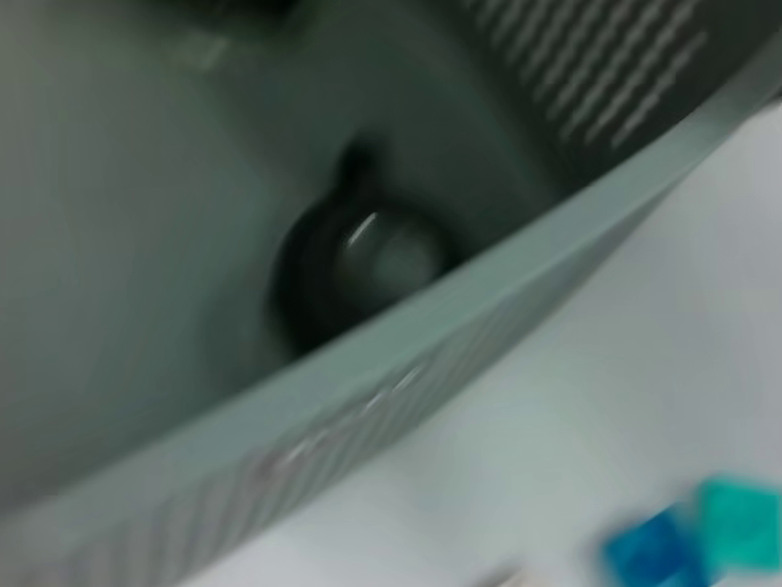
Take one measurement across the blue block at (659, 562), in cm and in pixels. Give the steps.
True size ≈ 3.3 cm
Edges: (621, 586), (694, 542)
Size in pixels = sqrt((694 - 621)^2 + (586 - 542)^2) = 85 px
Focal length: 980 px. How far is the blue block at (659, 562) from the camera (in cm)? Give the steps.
Distance from the camera = focal length * true size / size in pixels = 980 * 3.3 / 85 = 38.0 cm
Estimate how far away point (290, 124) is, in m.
0.41
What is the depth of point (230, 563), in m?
0.33
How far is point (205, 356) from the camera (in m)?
0.36
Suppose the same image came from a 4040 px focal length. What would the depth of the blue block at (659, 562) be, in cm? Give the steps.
Distance from the camera = focal length * true size / size in pixels = 4040 * 3.3 / 85 = 156.8 cm
